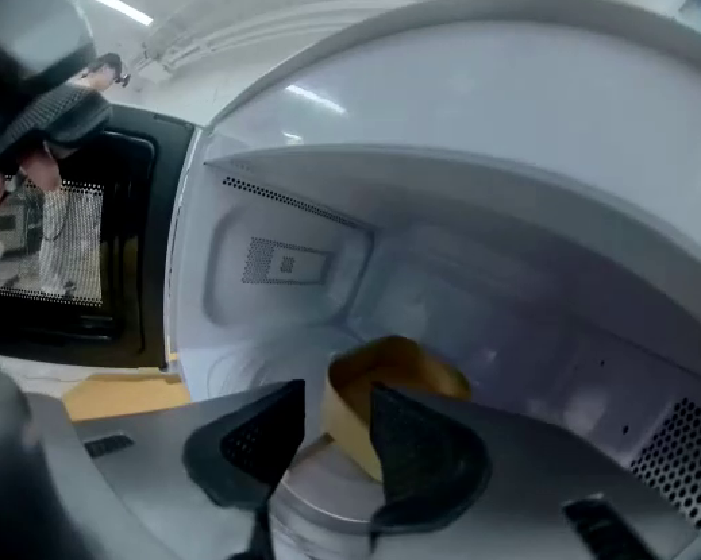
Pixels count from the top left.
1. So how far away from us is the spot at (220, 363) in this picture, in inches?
Roughly 6.7 inches.
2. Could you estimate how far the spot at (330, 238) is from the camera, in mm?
It's 272 millimeters away.
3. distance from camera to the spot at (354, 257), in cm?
Estimated at 31.2 centimeters.
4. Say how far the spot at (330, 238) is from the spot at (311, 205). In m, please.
About 0.071 meters apart.
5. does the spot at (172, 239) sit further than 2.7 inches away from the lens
Yep.
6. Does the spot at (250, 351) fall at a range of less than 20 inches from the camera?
Yep.
